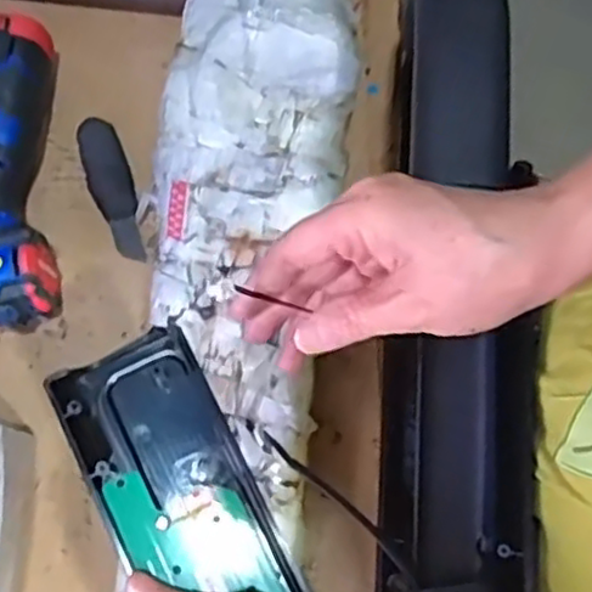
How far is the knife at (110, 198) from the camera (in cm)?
54.9
